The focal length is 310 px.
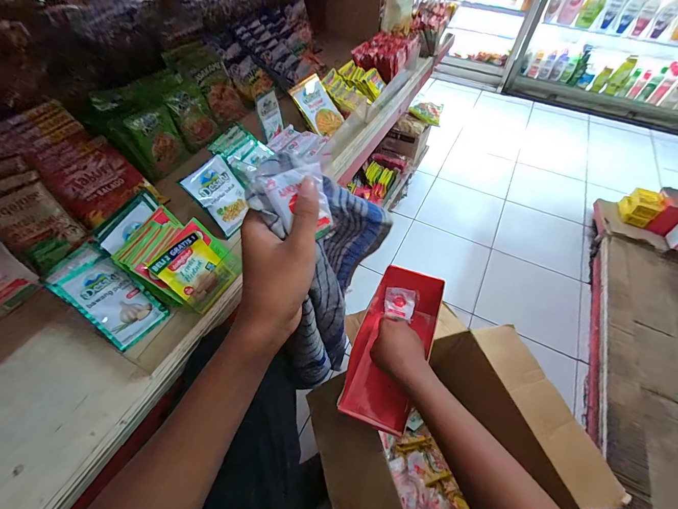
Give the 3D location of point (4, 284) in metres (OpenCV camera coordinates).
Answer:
(-0.423, 0.038, 0.388)

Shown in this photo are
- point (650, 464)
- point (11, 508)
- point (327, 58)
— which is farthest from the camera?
point (327, 58)

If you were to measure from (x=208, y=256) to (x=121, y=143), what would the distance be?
256 mm

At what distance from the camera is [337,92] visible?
67.9 centimetres

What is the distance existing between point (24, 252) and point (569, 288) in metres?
1.378

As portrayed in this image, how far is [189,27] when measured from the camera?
0.652 m

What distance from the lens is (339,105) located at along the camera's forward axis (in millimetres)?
675

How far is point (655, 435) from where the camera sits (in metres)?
0.710

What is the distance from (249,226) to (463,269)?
95.3cm

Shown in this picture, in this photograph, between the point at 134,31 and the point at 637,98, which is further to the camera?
the point at 637,98

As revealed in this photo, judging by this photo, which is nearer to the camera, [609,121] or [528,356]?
[528,356]

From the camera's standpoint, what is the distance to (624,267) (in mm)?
1012

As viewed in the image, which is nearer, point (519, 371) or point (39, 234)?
point (39, 234)

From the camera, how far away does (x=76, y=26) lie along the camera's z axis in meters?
0.498

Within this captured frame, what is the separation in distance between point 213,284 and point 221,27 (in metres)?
0.644

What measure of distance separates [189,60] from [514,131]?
5.552ft

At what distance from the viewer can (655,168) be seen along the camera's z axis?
147.2cm

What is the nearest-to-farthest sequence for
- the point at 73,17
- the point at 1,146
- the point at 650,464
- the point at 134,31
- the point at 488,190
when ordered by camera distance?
the point at 1,146
the point at 73,17
the point at 134,31
the point at 650,464
the point at 488,190

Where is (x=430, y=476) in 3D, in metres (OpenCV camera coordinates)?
(0.187, 0.451, 0.625)

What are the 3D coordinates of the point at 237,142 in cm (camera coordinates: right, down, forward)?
(-17.6, -19.3, 53.1)

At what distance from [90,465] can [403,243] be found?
1.003m

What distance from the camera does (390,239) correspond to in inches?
45.33

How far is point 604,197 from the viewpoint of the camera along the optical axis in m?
1.327
